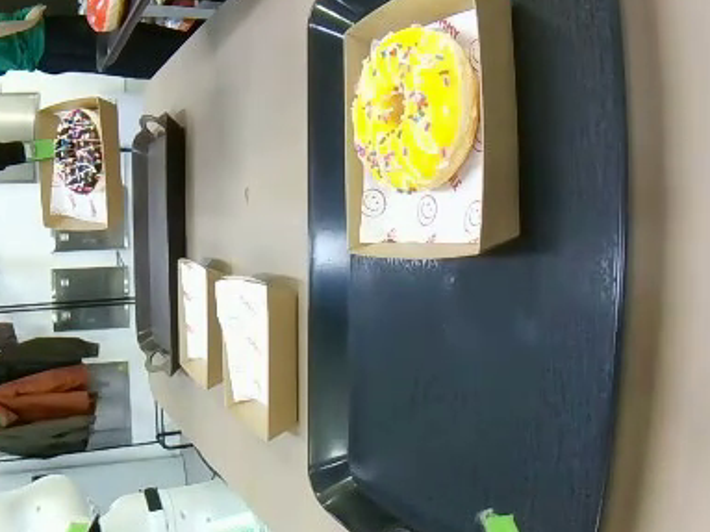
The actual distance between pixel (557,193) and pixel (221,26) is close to 0.577 m.
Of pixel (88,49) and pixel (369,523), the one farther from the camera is pixel (88,49).
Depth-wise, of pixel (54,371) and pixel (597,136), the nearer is pixel (597,136).
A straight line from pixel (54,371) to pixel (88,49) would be 2.157 m long.
